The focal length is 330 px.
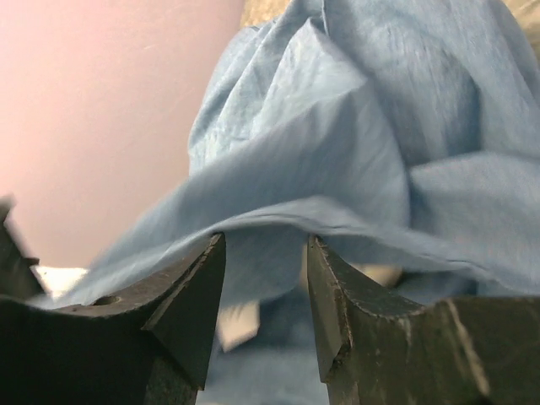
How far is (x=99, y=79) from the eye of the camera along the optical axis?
0.68 m

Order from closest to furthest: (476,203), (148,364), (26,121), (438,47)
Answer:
1. (148,364)
2. (476,203)
3. (438,47)
4. (26,121)

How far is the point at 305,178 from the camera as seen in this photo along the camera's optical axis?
18.1 cm

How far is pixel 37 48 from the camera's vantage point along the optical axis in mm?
616

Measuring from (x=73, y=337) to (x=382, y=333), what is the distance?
43 millimetres

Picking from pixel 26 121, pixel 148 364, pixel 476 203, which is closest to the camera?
pixel 148 364

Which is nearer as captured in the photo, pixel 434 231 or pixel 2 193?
pixel 434 231

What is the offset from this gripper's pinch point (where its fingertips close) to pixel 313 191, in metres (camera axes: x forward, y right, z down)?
(0.033, 0.025, -0.023)

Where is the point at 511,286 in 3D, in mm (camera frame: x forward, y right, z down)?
(165, 118, 43)

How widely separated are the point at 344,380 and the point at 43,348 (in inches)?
2.32

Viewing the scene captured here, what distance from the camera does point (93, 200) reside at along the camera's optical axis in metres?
0.72

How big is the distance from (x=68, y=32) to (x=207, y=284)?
73.5 centimetres

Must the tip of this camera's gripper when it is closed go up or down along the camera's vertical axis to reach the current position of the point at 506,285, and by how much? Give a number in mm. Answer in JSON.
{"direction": "down", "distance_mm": 24}

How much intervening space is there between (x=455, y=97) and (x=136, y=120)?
2.252 feet

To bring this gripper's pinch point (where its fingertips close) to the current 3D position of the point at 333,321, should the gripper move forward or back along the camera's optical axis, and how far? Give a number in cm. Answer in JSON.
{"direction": "back", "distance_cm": 7.1}

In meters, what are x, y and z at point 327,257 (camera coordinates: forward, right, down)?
(0.111, 0.017, 0.019)

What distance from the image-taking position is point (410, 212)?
19.5 centimetres

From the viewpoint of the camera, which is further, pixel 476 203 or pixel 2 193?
pixel 2 193

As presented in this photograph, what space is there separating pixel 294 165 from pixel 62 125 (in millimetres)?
667

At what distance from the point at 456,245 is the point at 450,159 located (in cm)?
4.9

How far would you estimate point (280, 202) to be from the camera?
17.2 cm

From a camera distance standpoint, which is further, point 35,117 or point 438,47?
point 35,117

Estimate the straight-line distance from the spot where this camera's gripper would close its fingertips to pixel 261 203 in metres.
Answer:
0.03

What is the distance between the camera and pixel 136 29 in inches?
27.04

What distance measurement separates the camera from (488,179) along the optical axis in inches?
6.51

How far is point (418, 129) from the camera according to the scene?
205mm

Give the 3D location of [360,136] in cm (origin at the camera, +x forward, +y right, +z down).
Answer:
(19.3, 4.9, -3.8)
